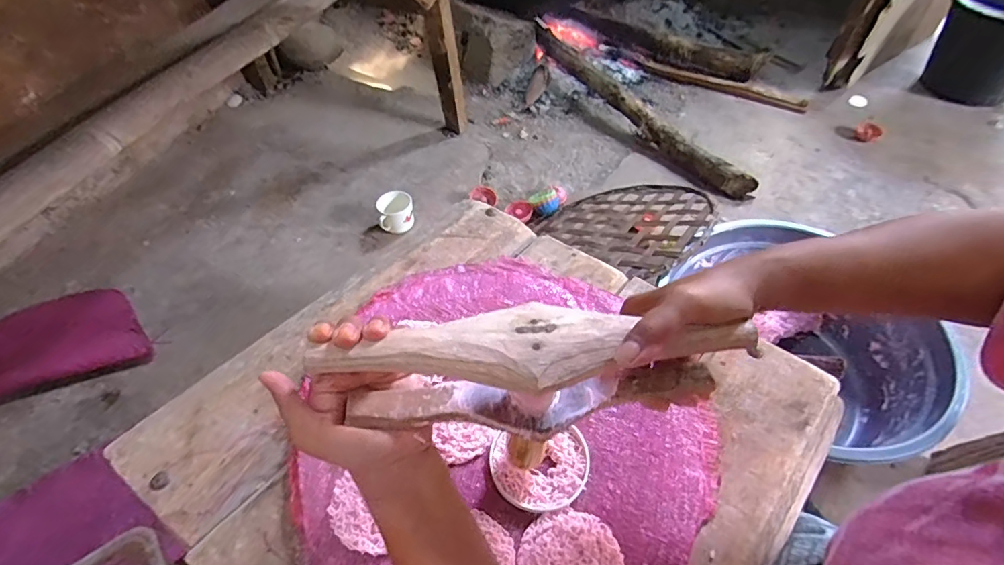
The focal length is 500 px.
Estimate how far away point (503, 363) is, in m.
0.314
